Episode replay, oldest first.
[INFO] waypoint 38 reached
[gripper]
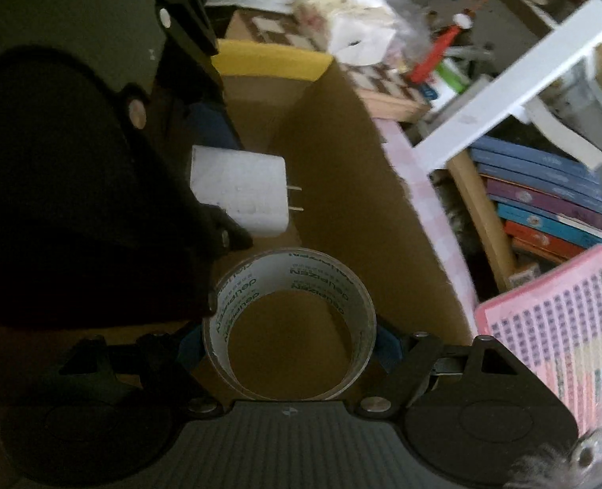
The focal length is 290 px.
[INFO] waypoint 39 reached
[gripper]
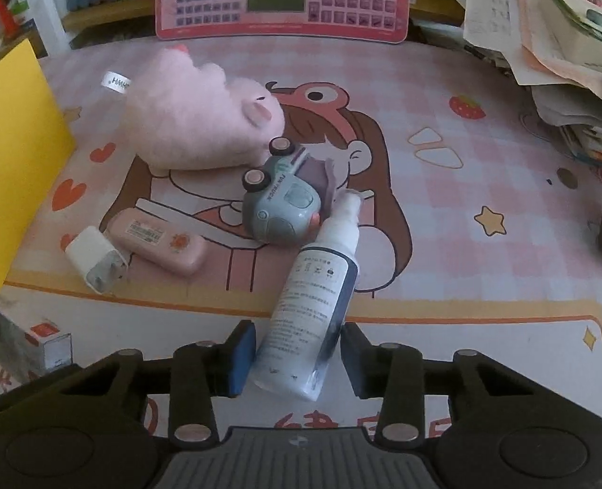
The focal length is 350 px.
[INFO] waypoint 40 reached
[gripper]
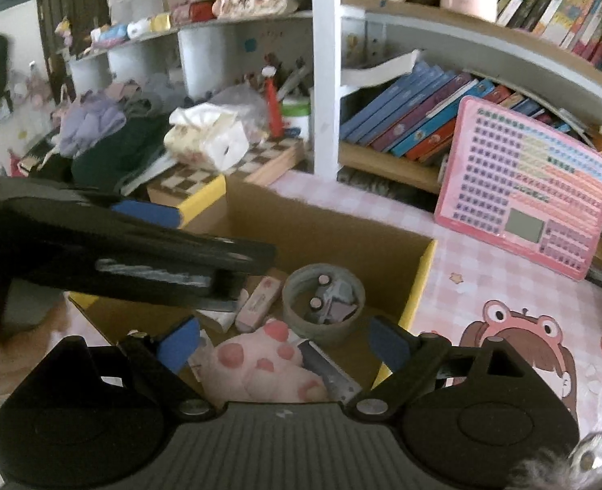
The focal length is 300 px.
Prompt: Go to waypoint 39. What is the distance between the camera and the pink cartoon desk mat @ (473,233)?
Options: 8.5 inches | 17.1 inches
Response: 8.5 inches

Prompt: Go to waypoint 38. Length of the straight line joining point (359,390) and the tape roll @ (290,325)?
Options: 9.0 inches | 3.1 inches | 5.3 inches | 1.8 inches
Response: 3.1 inches

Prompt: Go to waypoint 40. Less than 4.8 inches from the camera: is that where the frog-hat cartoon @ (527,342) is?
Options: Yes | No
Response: No

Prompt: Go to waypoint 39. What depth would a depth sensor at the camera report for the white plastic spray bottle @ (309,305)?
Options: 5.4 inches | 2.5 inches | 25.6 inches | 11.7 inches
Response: 5.4 inches

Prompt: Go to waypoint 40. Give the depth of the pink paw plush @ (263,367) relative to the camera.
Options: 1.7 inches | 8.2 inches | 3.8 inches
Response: 8.2 inches

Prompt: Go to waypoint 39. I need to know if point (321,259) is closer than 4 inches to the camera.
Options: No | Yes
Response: No

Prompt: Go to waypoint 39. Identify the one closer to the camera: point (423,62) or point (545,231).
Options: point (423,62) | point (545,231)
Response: point (545,231)

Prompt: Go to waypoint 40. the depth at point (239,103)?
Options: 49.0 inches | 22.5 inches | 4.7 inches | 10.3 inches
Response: 22.5 inches

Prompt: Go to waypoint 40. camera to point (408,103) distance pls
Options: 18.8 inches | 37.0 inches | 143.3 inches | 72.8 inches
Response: 18.8 inches

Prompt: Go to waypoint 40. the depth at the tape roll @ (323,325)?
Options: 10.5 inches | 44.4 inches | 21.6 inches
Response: 10.5 inches

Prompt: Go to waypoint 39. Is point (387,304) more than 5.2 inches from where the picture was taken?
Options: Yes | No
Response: Yes

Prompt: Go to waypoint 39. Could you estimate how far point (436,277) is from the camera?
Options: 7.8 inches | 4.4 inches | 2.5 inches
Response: 7.8 inches

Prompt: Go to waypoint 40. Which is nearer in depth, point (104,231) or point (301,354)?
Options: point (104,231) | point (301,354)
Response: point (104,231)

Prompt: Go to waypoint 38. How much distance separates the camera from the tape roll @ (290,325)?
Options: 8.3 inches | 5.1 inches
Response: 8.3 inches

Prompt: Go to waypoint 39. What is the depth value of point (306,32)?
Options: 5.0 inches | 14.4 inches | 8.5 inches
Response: 14.4 inches

